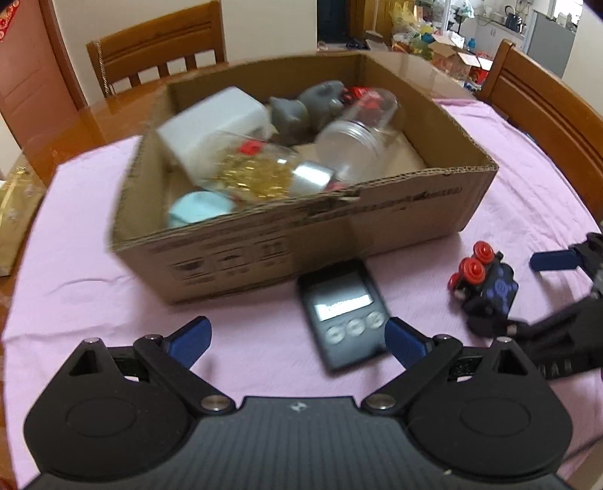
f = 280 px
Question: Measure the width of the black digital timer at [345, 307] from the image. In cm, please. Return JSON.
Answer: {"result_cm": 5.1}

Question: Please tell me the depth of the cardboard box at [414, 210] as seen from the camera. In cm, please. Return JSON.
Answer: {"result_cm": 16.6}

